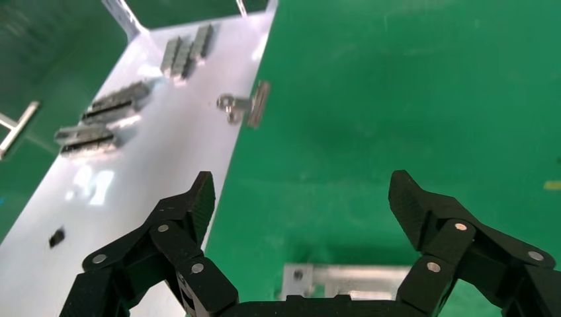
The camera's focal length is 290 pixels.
The range from the camera to the surface at (121,22) is 27.6 inches.
The range from the camera to the surface at (287,150) is 12.6 inches.
In the real scene, the surface at (121,22) and the surface at (508,29) are separated by 30.6 inches, point to point.
Judging by eye, the surface at (454,187) is 10.2 inches from the camera.
Depth comparison of the surface at (527,100) and the surface at (508,29): the farther is the surface at (508,29).
